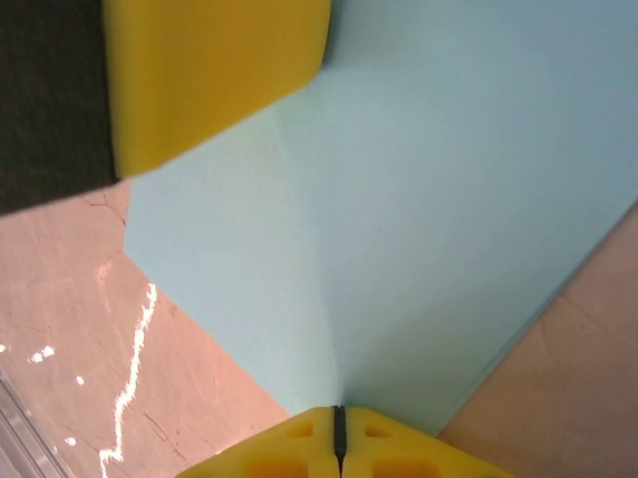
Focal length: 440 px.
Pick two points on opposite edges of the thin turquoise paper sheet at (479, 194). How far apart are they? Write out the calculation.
True size ≈ 5.2 cm
Opposite edges: (329, 51), (566, 277)
Size in the image = √((566 - 329)² + (277 - 51)²) = 327 px
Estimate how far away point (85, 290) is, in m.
0.149
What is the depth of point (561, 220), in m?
0.061
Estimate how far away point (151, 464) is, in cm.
15.5
